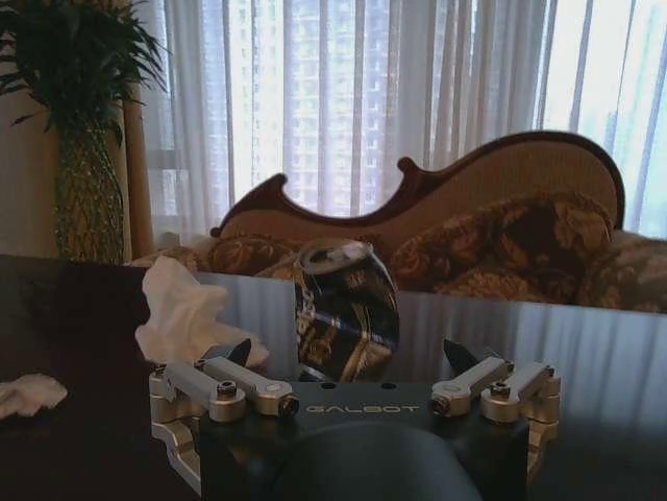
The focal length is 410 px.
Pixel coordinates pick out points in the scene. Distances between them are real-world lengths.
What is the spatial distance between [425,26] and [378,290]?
2192 millimetres

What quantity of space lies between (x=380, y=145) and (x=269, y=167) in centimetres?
66.5

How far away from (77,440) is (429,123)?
7.182ft

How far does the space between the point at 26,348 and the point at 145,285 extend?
108 mm

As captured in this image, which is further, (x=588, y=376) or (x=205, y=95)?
(x=205, y=95)

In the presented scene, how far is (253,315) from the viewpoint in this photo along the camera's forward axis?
0.410m

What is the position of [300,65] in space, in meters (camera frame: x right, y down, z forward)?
(-0.159, -1.040, 2.241)

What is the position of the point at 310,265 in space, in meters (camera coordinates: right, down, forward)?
(-0.013, 0.008, 0.279)

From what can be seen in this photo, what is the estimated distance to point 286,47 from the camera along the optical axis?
223.9 centimetres

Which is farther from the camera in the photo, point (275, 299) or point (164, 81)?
point (164, 81)

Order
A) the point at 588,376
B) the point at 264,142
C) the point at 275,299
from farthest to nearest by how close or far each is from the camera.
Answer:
1. the point at 264,142
2. the point at 275,299
3. the point at 588,376

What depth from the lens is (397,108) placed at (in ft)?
7.115

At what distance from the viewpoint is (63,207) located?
1850 millimetres

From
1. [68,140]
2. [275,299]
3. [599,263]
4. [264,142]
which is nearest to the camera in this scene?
[275,299]

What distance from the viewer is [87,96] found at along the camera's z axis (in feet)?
5.836

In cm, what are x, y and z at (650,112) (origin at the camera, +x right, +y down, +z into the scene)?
(151.2, -66.5, 190.2)

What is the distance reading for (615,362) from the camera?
0.313 meters

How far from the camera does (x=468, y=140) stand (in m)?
2.124

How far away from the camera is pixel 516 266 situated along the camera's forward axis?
4.350 feet

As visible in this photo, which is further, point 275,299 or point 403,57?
point 403,57

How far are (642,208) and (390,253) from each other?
1401 mm

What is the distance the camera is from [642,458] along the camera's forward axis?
0.215m

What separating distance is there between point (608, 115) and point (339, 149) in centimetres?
133.8
